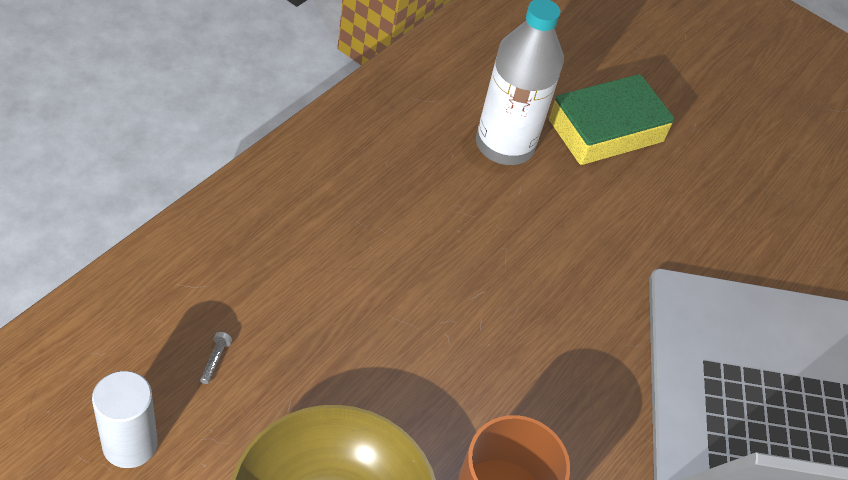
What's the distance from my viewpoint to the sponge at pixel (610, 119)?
114.4 cm

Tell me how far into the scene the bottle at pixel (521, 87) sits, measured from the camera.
104.7 cm

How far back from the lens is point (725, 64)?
127.9 cm

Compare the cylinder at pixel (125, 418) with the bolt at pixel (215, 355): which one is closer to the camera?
The cylinder

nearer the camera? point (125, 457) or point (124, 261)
Point (125, 457)

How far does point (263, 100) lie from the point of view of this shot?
213.9 cm

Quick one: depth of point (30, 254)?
185.1 cm

